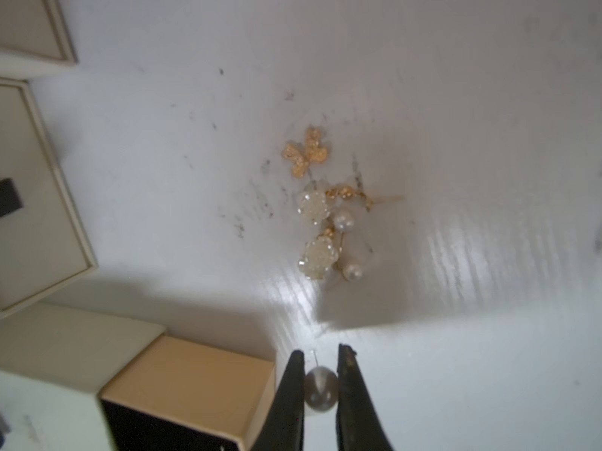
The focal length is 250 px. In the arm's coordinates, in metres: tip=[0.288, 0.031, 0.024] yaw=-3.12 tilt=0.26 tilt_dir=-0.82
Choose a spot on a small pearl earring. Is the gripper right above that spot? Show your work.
Small pearl earring: pixel (321, 386)
Where the gripper would land: (314, 367)
Gap right in the image ≈ 0.004 m
Gap up in the image ≈ 0.002 m
Image right, in the arm's axes = (cos(yaw), sin(yaw)) = (cos(-3.12), sin(-3.12)) = (-1.000, -0.022)
Image up, in the arm's axes = (-sin(yaw), cos(yaw)) = (0.022, -1.000)
Move = gap right × image right + gap up × image up = 0.004 × (-1.000, -0.022) + 0.002 × (0.022, -1.000) = (-0.004, -0.002) m
Goal = tip + move = (0.288, 0.031) + (-0.004, -0.002) = (0.284, 0.029) m
Length of the move = √((-0.004)² + (-0.002)²) = 0.004 m
Lined up (within 0.02 m)? 0.004 < 0.02, so yes
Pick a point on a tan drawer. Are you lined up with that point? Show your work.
Tan drawer: pixel (187, 375)
Where the gripper would land: (314, 367)
Gap right in the image ≈ -0.052 m
Gap up in the image ≈ -0.011 m
Image right, in the arm's axes = (cos(yaw), sin(yaw)) = (cos(-3.12), sin(-3.12)) = (-1.000, -0.022)
Image up, in the arm's axes = (-sin(yaw), cos(yaw)) = (0.022, -1.000)
Move = gap right × image right + gap up × image up = -0.052 × (-1.000, -0.022) + (-0.011) × (0.022, -1.000) = (0.052, 0.012) m
Goal = tip + move = (0.288, 0.031) + (0.052, 0.012) = (0.340, 0.043) m
Length of the move = √(0.052² + 0.012²) = 0.053 m
Lined up (within 0.02 m)? 0.053 ≥ 0.02, so no
